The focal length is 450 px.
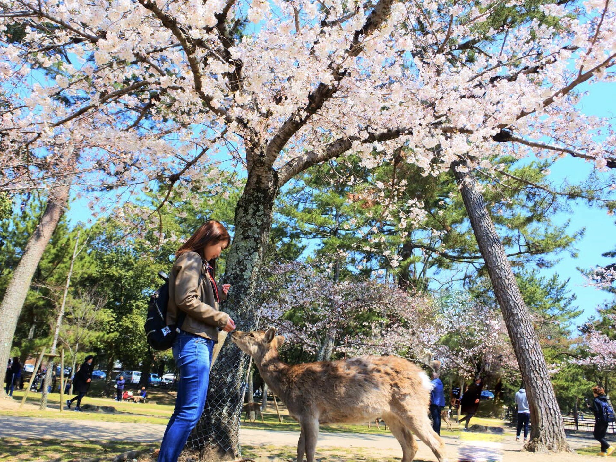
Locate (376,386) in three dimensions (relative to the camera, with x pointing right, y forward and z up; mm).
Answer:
(682, 4426, -1538)

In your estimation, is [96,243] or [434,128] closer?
[434,128]

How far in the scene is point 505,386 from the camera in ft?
114

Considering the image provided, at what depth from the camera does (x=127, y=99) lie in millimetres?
8320

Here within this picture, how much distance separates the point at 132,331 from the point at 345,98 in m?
28.5

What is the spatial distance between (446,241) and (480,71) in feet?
42.2

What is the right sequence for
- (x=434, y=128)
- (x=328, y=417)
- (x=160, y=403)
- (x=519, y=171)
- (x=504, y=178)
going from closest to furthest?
(x=328, y=417) → (x=434, y=128) → (x=504, y=178) → (x=519, y=171) → (x=160, y=403)

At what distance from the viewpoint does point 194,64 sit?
5027mm

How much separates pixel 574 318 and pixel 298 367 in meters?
42.3

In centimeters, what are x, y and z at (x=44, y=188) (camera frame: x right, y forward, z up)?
(-479, 812, 78)

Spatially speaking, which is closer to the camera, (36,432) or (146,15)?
(146,15)

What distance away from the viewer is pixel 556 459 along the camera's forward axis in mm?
7629

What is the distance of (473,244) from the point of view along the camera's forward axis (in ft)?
70.3

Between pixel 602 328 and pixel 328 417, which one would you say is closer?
pixel 328 417

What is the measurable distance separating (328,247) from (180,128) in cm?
1592

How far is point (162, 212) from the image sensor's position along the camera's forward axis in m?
14.4

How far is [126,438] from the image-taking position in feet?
20.5

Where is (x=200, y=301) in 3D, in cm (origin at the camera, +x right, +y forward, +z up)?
(-81, 336, -53)

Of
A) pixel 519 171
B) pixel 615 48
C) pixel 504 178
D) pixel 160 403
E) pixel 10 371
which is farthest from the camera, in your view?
pixel 160 403

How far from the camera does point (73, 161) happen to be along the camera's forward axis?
11438mm

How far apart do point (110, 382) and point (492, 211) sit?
30519mm

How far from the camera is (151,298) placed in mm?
3381

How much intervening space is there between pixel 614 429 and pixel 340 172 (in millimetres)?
31471
